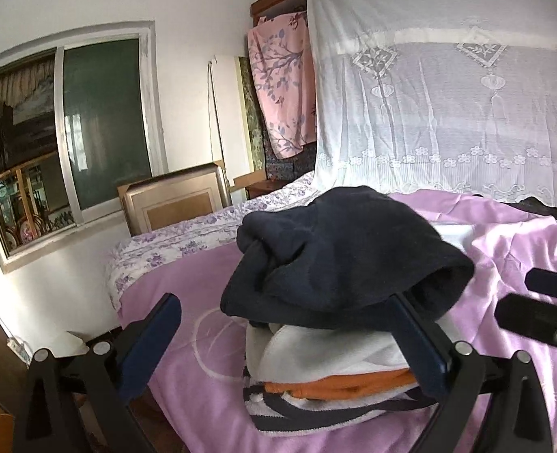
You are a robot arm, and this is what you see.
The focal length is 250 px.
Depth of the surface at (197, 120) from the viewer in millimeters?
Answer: 1358 millimetres
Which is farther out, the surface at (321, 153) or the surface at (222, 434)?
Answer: the surface at (321, 153)
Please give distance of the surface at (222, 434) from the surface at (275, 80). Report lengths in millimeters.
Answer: 1572 millimetres
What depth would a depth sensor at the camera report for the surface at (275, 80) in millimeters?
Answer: 1320 millimetres
